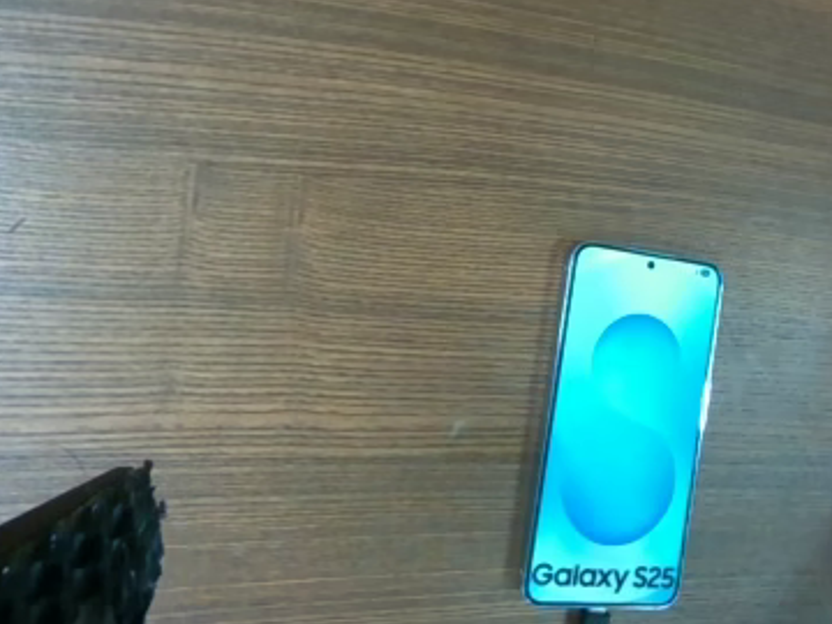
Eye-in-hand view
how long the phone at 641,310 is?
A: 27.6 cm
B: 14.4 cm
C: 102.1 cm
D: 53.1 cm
B
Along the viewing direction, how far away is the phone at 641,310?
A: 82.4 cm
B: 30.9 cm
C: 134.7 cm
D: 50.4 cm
B
